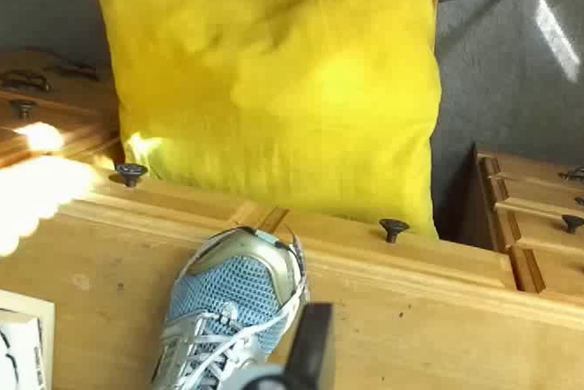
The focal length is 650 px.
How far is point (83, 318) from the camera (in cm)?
60.3
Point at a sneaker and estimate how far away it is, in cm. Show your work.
Pixel: (239, 293)
Edge pixels: (175, 284), (276, 344)
Apparent span = √((276 - 175)² + (344 - 284)²) = 117 px
Actual span ≈ 9.8 cm
Depth = focal length · actual span / apparent span = 650 · 9.8 / 117 = 54.4 cm
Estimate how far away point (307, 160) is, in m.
0.761
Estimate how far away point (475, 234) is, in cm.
96.4
